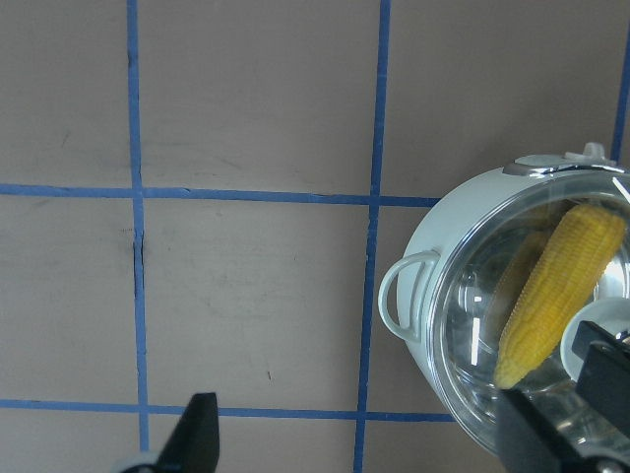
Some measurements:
Question: In the wrist cam view, is the corn at [587, 236] up or down from where the gripper points, and by how much (inches)?
Answer: The corn at [587, 236] is 1.4 inches up.

Question: teleop check: sideways distance from claw to the lid at [486, 273] (inches)?
Answer: Probably 6.0 inches right.

Question: fingertips to the pot at [463, 246], forward component along the gripper's axis only (inches)?
Answer: That'd be 6.9 inches.

Question: Would you need to slide right to line up with the corn at [587, 236]?
Answer: Yes

Question: sideways and vertical correction to aim the gripper at the pot at [463, 246] (inches)?
Answer: Move the gripper 3.7 inches right and 1.3 inches up.

Question: How far should the end effector advance along its axis to be level with the corn at [587, 236] (inches)?
Answer: It's 8.6 inches.

